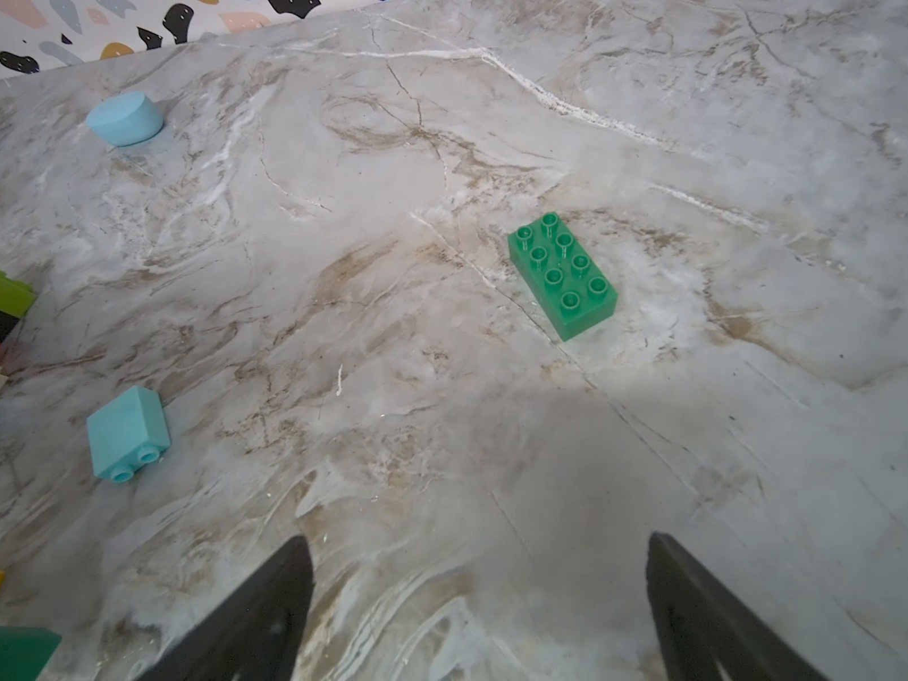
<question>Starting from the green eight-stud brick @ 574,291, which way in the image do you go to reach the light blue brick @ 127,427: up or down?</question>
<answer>down</answer>
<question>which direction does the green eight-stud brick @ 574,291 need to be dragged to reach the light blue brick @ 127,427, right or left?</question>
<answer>left</answer>
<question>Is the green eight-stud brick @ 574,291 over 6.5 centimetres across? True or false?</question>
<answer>false</answer>
